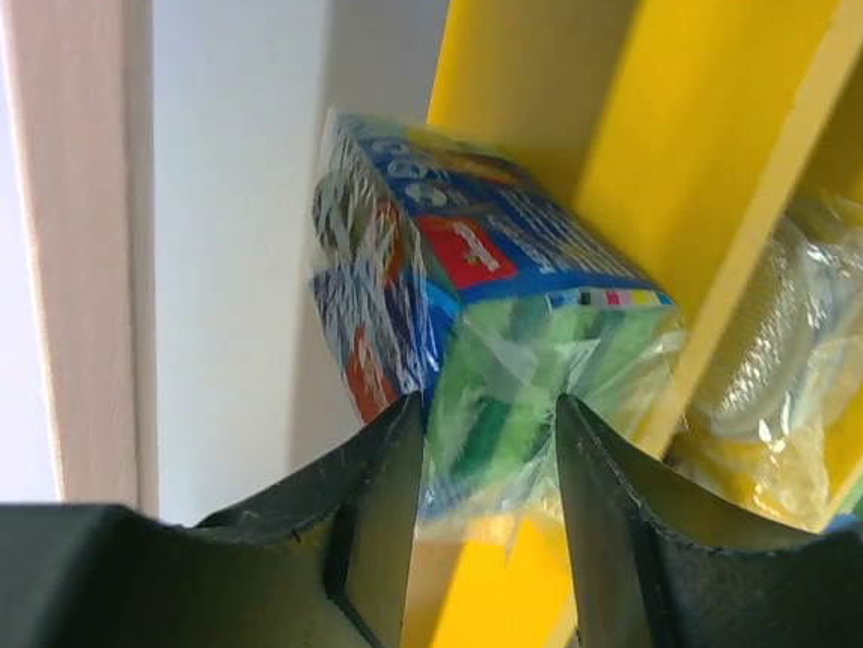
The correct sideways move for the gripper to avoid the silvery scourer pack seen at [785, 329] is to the left.
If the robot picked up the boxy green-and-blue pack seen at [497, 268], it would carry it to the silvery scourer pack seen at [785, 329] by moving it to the right in the frame.
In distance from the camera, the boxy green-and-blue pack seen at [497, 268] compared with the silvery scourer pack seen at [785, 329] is closer.
